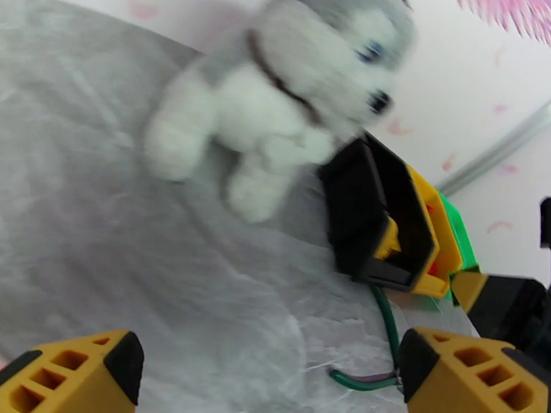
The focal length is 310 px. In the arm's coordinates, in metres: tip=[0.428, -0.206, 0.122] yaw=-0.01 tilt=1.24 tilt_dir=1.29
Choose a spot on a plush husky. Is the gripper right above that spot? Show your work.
Plush husky: at (282, 96)
Where the gripper would land: (162, 365)
Offset right in the picture ≈ 0.009 m
Offset up in the picture ≈ 0.157 m
Picture right, in the arm's axes = (cos(yaw), sin(yaw)) = (cos(-0.01), sin(-0.01)) = (1.000, -0.010)
Picture up, in the arm's axes = (-sin(yaw), cos(yaw)) = (0.010, 1.000)
Move = offset right × picture right + offset up × picture up = 0.009 × (1.000, -0.010) + 0.157 × (0.010, 1.000) = (0.011, 0.157) m
Goal = tip + move = (0.428, -0.206) + (0.011, 0.157) = (0.439, -0.049) m
Length of the move = √(0.011² + 0.157²) = 0.157 m
Lined up (within 0.02 m)? 0.157 ≥ 0.02, so no
